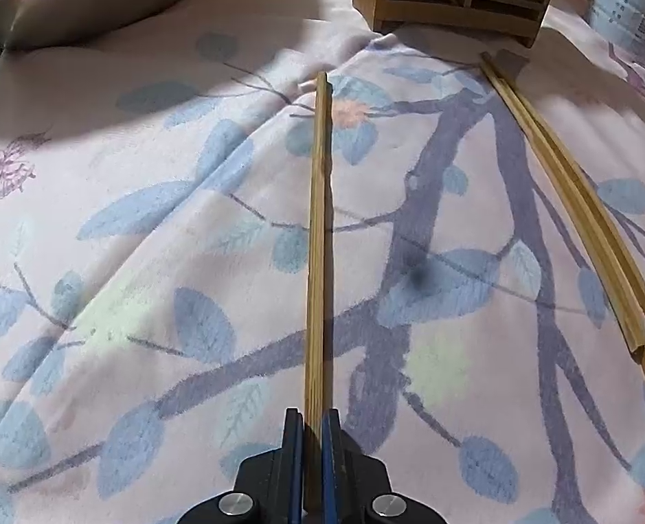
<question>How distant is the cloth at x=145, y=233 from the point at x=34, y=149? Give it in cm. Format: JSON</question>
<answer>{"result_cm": 10.7}</answer>
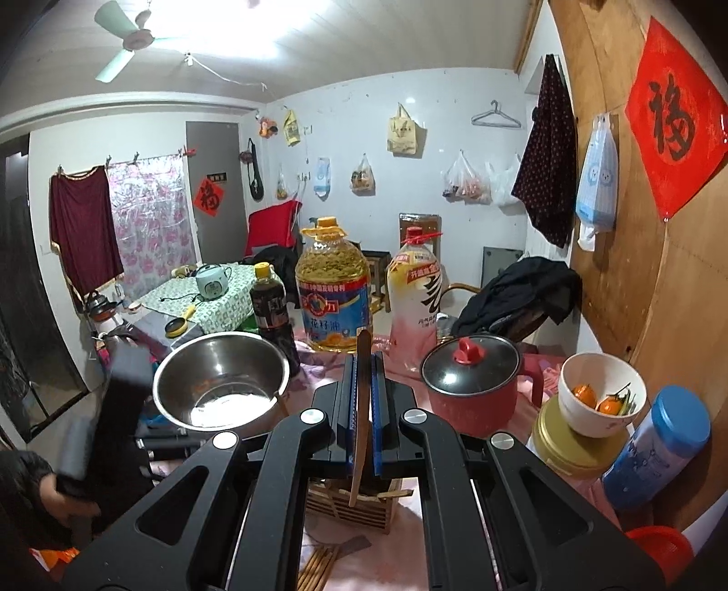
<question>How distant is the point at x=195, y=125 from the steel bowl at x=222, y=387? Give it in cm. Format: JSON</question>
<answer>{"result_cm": 283.2}</answer>
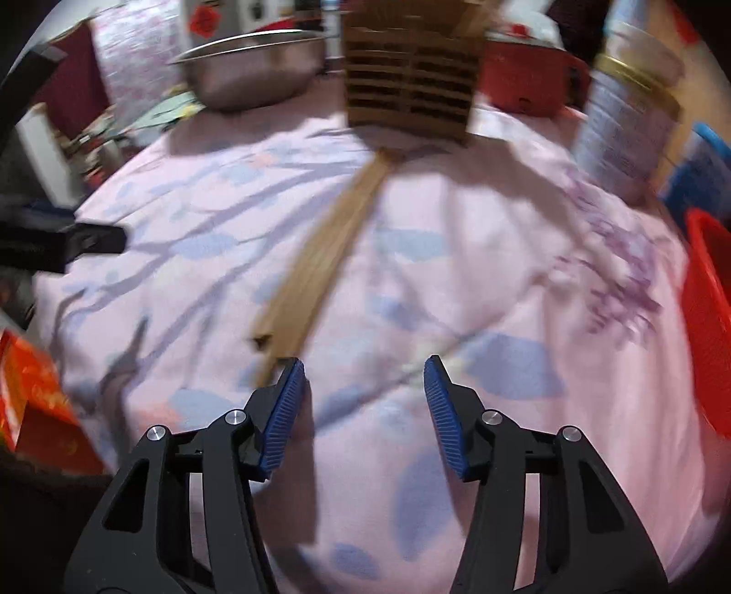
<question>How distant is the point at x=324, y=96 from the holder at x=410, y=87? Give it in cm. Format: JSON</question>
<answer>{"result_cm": 19.6}</answer>
